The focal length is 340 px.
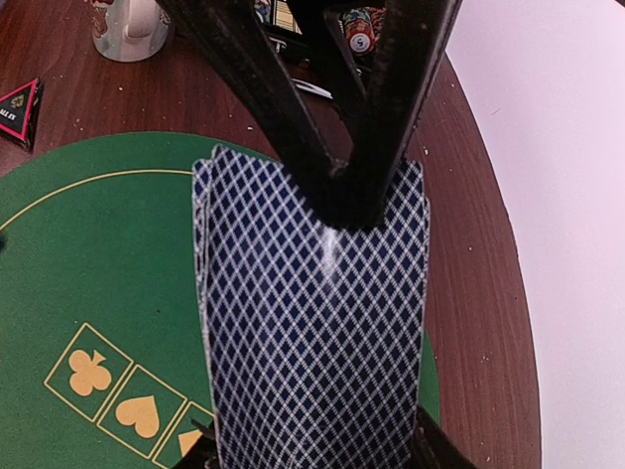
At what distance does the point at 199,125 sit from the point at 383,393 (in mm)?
265

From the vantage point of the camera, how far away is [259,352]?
0.070 m

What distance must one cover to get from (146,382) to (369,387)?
187mm

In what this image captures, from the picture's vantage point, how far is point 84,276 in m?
0.195

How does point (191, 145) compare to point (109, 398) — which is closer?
point (109, 398)

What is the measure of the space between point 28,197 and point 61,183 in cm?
2.9

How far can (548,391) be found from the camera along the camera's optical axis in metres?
0.400

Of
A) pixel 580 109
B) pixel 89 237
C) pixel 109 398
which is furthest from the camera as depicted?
pixel 580 109

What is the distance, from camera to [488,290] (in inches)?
15.74

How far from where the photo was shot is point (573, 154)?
38.5cm

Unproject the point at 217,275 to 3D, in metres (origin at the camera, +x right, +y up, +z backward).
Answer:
(-0.020, -0.009, -0.071)

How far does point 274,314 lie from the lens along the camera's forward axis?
7.2cm

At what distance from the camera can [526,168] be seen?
456mm

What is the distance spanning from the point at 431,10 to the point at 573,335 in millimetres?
532

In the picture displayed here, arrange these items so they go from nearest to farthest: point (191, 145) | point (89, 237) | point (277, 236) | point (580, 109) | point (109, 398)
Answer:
point (277, 236), point (109, 398), point (89, 237), point (191, 145), point (580, 109)

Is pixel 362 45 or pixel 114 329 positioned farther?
pixel 362 45

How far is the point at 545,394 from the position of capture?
0.403m

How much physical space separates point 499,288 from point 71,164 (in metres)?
0.505

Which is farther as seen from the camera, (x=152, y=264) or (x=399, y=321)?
(x=152, y=264)

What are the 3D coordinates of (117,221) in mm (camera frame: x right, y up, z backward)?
(-142, 10, -217)

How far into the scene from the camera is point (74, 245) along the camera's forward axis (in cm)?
19.7

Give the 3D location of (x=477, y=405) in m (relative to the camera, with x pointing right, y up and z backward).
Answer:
(0.198, -0.206, -0.336)

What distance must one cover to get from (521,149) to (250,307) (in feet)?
1.798
